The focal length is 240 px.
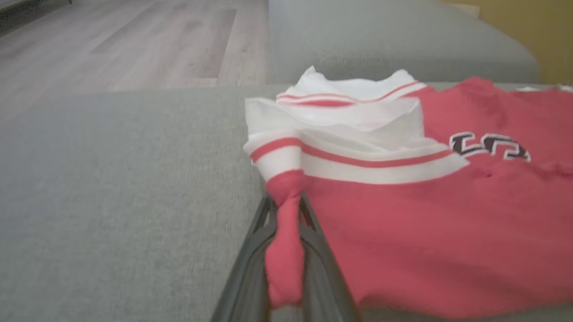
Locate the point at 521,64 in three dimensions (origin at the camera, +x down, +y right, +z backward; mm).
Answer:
(-204, 493, -504)

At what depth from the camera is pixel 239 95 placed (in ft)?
0.895

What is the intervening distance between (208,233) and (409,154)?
126 mm

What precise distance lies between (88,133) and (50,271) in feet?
0.446

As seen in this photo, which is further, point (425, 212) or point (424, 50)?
point (424, 50)

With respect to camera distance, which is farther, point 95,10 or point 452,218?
point 95,10

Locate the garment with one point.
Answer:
(438, 233)

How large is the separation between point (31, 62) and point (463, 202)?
1.824 meters

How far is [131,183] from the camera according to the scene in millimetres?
166

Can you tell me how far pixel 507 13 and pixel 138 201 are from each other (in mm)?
951

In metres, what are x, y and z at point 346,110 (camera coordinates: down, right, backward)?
(-0.038, 0.045, -0.186)

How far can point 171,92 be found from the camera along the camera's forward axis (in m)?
0.282

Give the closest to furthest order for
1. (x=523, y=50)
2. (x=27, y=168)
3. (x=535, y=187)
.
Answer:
(x=535, y=187) → (x=27, y=168) → (x=523, y=50)

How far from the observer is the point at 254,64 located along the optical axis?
1203 millimetres

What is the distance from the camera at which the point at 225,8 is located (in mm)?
1969

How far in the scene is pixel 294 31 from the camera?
0.581 meters

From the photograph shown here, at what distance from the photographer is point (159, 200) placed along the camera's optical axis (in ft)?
0.507

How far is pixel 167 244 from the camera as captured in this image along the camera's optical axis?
0.132 m
